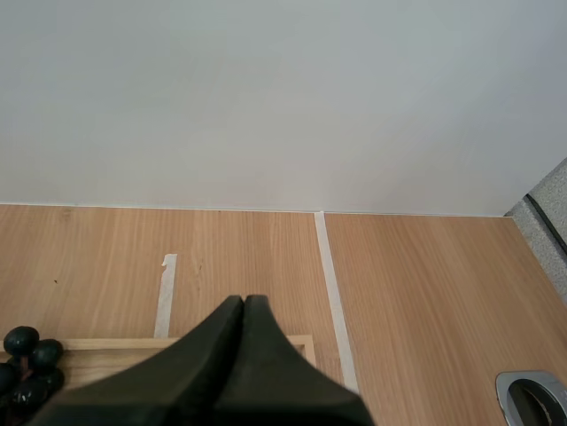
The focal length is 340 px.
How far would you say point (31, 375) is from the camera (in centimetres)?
24.1

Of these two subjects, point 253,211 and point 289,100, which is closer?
point 289,100

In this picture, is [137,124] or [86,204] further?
[86,204]

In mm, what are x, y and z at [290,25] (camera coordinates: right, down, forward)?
(3, -135, 240)

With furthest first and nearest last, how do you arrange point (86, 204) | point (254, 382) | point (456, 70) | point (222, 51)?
point (86, 204)
point (456, 70)
point (222, 51)
point (254, 382)

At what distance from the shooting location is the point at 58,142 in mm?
302

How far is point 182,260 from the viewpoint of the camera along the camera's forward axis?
0.349m

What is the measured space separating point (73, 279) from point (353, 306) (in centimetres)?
27.1

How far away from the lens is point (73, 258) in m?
0.331

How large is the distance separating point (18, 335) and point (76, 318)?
5.5cm

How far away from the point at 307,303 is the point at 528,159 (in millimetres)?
289

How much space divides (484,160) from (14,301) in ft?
1.571

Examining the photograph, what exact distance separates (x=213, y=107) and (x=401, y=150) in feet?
0.622

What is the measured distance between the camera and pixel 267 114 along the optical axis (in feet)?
0.980

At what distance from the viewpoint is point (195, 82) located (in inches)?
10.56

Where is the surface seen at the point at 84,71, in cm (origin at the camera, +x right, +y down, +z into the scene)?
(-15.0, -10.8, 25.3)

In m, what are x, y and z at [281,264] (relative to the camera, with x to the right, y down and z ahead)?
(-0.005, 0.050, 0.363)

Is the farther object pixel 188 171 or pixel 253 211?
pixel 253 211

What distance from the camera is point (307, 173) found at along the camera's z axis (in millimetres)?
362

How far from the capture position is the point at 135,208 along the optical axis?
0.378 meters

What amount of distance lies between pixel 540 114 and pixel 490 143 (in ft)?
0.156

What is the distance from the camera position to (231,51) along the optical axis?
25.2 cm

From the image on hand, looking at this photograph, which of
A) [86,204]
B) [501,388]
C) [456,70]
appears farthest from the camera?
[86,204]
